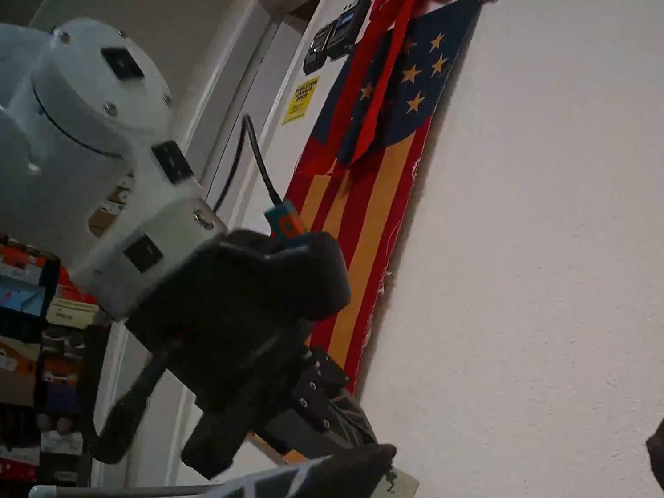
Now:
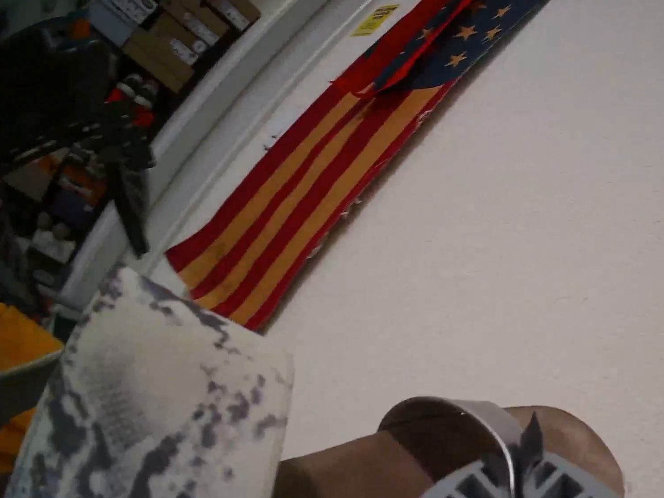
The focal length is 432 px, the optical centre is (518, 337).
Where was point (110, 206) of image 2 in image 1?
[103, 382]
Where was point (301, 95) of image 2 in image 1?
[262, 198]
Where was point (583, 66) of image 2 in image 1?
[553, 61]
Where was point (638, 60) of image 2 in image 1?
[607, 35]
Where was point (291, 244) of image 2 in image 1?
[335, 341]
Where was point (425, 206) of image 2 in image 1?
[462, 250]
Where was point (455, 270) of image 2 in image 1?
[530, 297]
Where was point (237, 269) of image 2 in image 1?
hidden
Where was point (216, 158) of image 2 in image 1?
hidden
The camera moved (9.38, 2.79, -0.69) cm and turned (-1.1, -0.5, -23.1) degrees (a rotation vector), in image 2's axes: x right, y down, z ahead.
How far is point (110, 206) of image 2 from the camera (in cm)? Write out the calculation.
Same point in image 1: (103, 382)
Lens distortion: too large to triangulate
Depth by eye ≈ 147.9 cm
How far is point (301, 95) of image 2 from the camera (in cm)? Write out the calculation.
Same point in image 1: (262, 198)
Lens distortion: too large to triangulate
Depth by eye ≈ 84.8 cm
